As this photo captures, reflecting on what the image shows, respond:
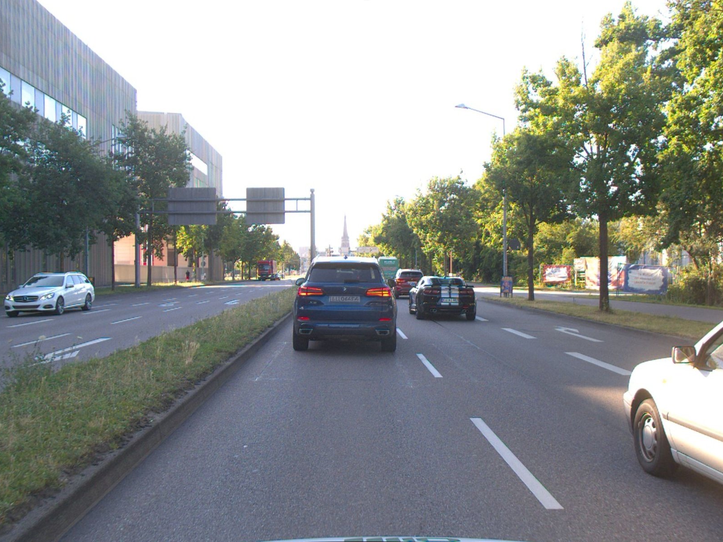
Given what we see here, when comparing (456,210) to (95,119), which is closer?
(456,210)

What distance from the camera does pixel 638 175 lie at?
76.5ft

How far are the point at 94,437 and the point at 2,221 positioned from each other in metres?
34.3

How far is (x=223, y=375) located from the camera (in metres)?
9.64

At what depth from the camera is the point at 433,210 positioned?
208 ft

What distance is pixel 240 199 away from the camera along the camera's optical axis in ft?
202

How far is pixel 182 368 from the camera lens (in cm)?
916

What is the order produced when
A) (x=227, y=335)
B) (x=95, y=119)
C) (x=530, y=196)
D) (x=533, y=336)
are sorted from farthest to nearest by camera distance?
(x=95, y=119), (x=530, y=196), (x=533, y=336), (x=227, y=335)

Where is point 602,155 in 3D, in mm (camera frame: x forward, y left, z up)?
(23968, -7934, 3625)

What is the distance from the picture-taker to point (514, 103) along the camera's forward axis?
2480 centimetres

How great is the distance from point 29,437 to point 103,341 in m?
10.7

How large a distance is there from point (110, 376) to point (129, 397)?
3.75ft

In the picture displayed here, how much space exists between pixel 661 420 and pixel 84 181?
1622 inches

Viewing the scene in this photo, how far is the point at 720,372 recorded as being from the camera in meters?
4.57

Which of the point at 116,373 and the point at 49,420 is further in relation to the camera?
the point at 116,373

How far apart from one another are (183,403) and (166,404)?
317 mm

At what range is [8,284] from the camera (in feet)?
171

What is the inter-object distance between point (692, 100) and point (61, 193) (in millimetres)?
36736

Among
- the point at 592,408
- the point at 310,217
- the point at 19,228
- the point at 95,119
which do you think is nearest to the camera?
the point at 592,408

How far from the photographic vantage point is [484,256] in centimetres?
7599

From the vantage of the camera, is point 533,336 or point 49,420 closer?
point 49,420

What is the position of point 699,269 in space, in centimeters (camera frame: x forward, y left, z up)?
(3670, -1701, 6)

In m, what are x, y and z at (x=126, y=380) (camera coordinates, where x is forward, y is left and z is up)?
(8.26, 2.65, -1.18)
